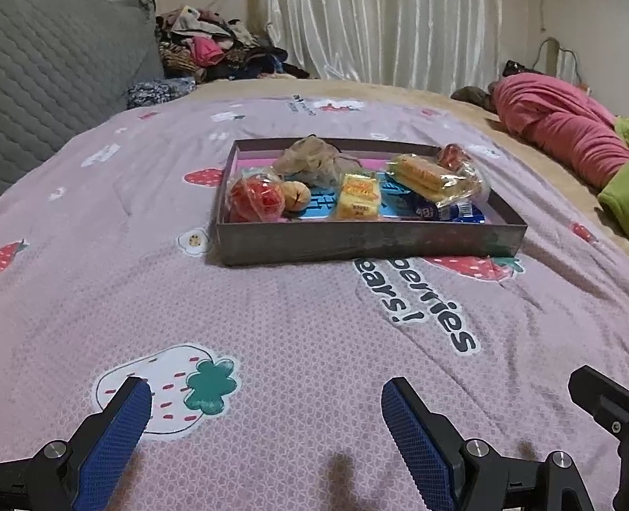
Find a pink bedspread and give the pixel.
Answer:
(274, 458)

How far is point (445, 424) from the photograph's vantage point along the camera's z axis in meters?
0.082

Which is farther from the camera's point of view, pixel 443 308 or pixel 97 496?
pixel 443 308

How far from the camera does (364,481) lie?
0.117 meters

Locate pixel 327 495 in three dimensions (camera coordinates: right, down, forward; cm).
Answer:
(0.9, 10.0, 11.1)

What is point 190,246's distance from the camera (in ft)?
0.865

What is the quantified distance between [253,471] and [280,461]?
1.3cm

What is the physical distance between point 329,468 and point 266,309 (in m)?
0.113

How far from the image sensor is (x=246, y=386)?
0.514 ft

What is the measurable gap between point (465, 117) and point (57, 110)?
1.233m

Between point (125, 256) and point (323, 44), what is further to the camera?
point (323, 44)

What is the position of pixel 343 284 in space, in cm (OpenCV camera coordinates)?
(2.1, 2.1, 24.3)

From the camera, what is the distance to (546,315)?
21.1 cm

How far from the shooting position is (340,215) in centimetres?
28.8

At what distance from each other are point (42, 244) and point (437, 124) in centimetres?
77.5

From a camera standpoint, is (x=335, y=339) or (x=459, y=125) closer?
(x=335, y=339)

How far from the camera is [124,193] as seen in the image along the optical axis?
33.7cm

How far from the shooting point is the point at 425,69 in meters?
2.375
